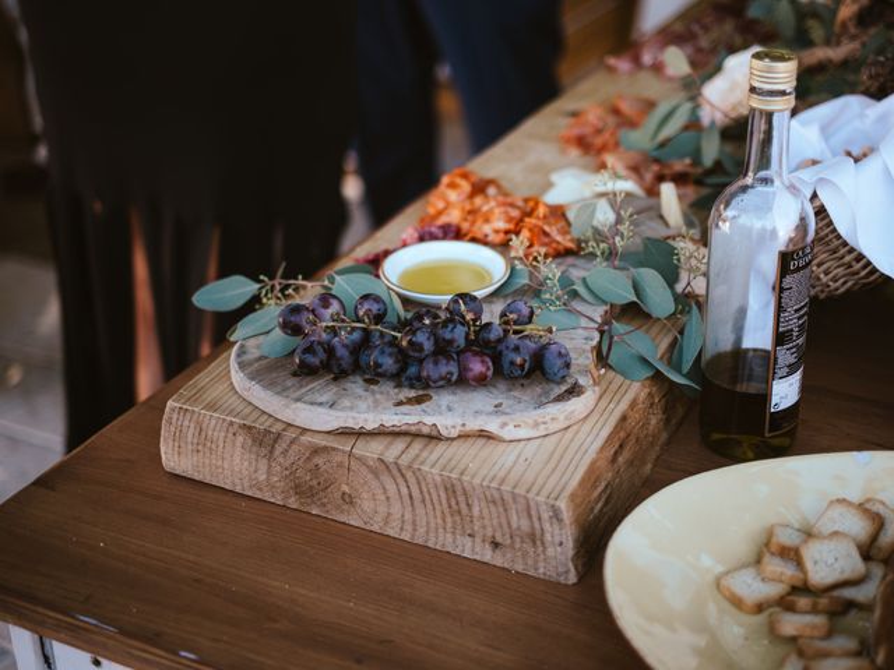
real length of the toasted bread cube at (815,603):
4.4 centimetres.
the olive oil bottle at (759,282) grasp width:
7.0 centimetres.
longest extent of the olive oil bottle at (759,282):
28.6 centimetres.
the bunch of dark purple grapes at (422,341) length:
20.6 centimetres.
